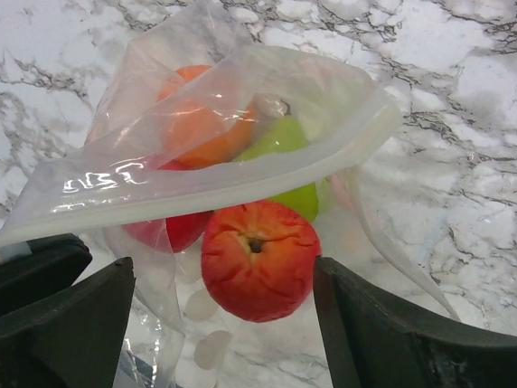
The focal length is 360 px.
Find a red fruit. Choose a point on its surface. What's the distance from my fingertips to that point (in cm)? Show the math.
Where the fingertips would meet: at (224, 266), depth ≈ 14.9 cm
Red fruit: at (260, 248), depth ≈ 17.1 cm
Forward = object depth - fingertip depth = 17.1 - 14.9 = 2.2 cm
Right of the fingertips ≈ 1.6 cm
Down from the fingertips ≈ -0.6 cm
Distance = √(forward² + right² + down²) = √(2.2² + 1.6² + (-0.6)²) = 2.8 cm
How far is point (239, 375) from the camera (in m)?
0.326
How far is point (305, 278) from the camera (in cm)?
17.1
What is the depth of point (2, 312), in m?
0.105
